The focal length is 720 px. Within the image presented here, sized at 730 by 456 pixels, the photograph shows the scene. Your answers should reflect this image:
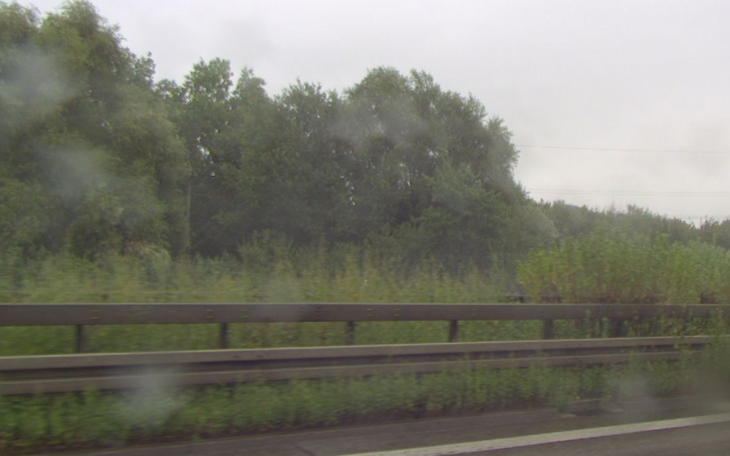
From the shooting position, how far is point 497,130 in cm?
4719

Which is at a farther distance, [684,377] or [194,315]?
[684,377]

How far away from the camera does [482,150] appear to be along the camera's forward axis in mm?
45024

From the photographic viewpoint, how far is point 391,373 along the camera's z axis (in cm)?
734

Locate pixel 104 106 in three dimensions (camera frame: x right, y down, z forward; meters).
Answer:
(-13.01, -5.82, 37.72)

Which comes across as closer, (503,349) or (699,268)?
(503,349)

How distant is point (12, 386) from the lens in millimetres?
6023

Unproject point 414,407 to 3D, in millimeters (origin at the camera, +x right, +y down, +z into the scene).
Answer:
(529, 1833, 7487)

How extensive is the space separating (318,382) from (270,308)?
0.86m

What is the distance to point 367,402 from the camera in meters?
7.09

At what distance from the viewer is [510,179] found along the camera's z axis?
48.3 meters

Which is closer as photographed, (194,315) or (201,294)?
(194,315)

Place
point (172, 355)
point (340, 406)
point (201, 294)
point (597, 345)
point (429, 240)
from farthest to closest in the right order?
point (429, 240)
point (597, 345)
point (201, 294)
point (340, 406)
point (172, 355)

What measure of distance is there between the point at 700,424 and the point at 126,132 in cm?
3018

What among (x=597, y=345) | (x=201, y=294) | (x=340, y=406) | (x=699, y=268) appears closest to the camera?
(x=340, y=406)

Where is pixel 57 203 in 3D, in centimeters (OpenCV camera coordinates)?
(-1297, -96, 3174)

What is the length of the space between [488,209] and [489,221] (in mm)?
797

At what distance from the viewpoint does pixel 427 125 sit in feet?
141

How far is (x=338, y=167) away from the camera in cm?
3931

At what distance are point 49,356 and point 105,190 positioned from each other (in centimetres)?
2648

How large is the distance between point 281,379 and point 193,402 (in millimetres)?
837

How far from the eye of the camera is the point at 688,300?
31.9 ft

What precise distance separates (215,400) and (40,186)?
28.5m
